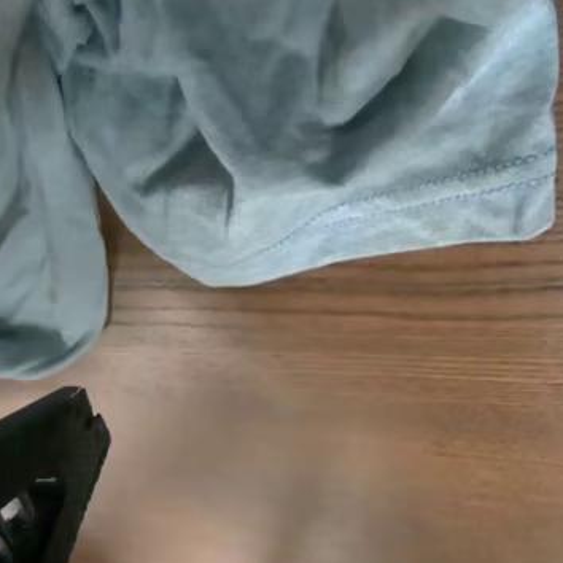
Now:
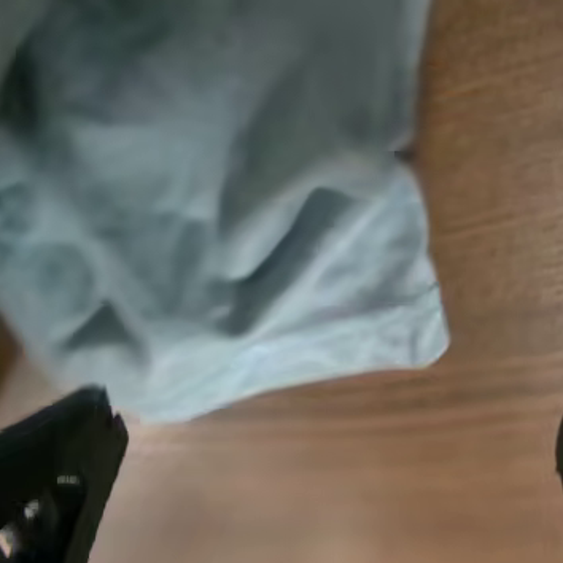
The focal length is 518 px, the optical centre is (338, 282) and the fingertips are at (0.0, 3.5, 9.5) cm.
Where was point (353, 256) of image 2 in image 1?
[467, 108]
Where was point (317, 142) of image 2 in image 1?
out of view
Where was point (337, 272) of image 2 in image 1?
[446, 126]
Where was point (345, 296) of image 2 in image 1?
[449, 155]
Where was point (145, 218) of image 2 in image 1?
[243, 42]
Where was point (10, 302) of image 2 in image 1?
[84, 137]
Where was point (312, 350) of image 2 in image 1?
[404, 215]
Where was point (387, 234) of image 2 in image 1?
[510, 83]
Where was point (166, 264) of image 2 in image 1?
[263, 96]
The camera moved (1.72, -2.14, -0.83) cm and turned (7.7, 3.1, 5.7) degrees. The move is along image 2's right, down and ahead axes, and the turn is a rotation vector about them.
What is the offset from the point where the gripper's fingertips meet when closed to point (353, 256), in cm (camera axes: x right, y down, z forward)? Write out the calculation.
In image 1: (467, 108)
Lens distortion: small
Without the rotation = (467, 108) rotated by (-7.7, -3.1, -5.7) degrees = (420, 174)
Disparity in y = 174 - 256 = -82 px
Pixels from centre = 174 - 282 = -108 px
Depth = (focal length · move down - pixels from centre · move ahead) / disparity = (518 · (-2.14) - (-108) · (-0.83)) / (-82) = (-1108.52 - 89.64) / (-82) = -1198.16 / (-82) = 14.6 cm
Right of the camera = (x - centre x) · depth / focal length = (353 - 338) · 14.6 / 518 = 0.4 cm
Down from the camera = (y - centre y) · depth / focal length = (256 - 282) · 14.6 / 518 = -0.7 cm
From the fingertips = (right, down, depth) - fingertips = (0.4, -0.7, 14.6) - (0.0, 3.5, 9.5) = (0.4, -4.2, 5.1) cm
Between the fingers? no
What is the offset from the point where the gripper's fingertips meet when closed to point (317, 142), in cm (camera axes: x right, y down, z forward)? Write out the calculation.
In image 1: out of view, so can't triangulate
Depth by eye ≈ 12.5 cm
Right of the camera = (x - centre x) · depth / focal length = (317 - 338) · 12.5 / 518 = -0.5 cm
Down from the camera = (y - centre y) · depth / focal length = (142 - 282) · 12.5 / 518 = -3.4 cm
From the fingertips = (right, down, depth) - fingertips = (-0.5, -3.4, 12.5) - (0.0, 3.5, 9.5) = (-0.5, -6.9, 3.0) cm
Between the fingers? no
